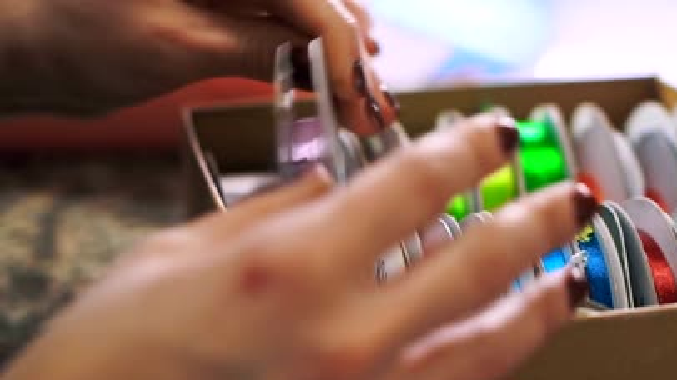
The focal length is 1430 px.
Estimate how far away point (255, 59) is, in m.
0.700
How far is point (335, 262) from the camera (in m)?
0.449
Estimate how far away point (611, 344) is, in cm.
59.1
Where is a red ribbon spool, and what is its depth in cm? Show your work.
Location: (661, 270)
Endpoints: (641, 230), (672, 302)
Apparent size = √((672 - 641)² + (302 - 230)²) = 78 px
Real size ≈ 3.7 cm
Distance = focal length × real size / apparent size = 1430 × 3.7 / 78 = 67.8 cm
